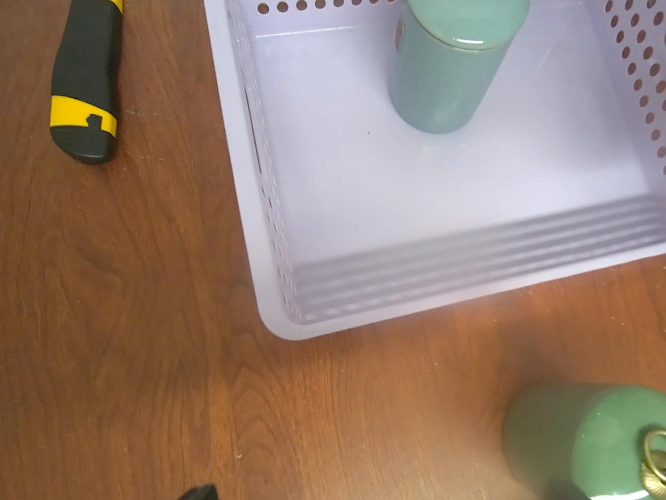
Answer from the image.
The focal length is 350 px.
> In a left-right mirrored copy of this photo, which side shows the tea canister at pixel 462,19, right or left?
Left.
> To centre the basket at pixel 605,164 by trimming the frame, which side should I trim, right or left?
Left.
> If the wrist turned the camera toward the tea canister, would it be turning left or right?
Right.
